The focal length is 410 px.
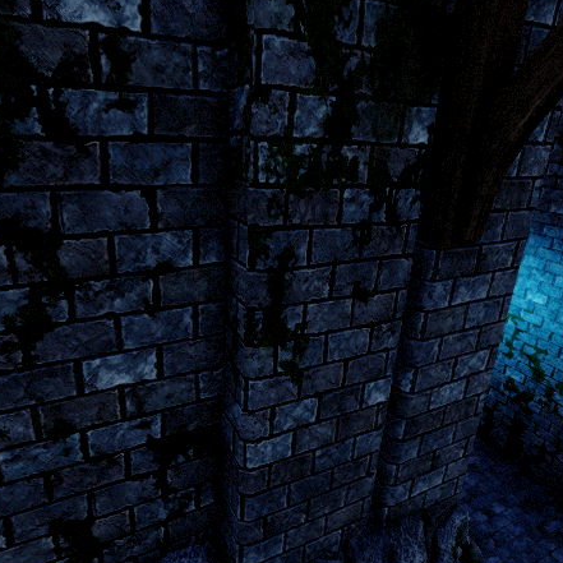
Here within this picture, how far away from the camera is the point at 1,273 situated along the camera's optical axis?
154 cm

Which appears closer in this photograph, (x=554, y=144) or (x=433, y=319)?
(x=433, y=319)

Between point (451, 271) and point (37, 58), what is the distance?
2.23 meters

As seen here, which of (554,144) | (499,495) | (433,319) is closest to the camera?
(433,319)

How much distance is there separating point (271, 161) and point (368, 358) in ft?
4.10

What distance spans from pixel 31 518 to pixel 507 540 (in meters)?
7.24

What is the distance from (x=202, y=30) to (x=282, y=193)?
2.41ft

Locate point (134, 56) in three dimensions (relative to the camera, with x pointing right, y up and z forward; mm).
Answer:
(-573, 874, 1521)

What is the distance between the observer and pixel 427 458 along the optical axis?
117 inches

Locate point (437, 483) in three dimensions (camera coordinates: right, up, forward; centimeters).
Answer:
(113, -148, 315)

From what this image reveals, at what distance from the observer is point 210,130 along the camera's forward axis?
1.76 meters

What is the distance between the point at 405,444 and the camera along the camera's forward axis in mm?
2785

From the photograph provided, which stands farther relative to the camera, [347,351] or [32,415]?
[347,351]

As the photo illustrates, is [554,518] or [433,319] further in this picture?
[554,518]

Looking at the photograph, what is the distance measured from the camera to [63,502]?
2.01 m

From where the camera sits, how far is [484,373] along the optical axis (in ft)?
9.70

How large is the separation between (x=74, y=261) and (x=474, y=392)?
270 centimetres

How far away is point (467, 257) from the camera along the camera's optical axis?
96.4 inches

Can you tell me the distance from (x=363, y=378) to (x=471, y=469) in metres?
7.10

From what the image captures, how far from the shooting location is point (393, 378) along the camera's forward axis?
105 inches

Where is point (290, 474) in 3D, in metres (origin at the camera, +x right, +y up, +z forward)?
(0.04, -1.08, 2.33)

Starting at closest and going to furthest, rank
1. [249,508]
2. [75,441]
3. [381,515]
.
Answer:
[75,441] < [249,508] < [381,515]

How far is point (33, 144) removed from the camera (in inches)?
57.1
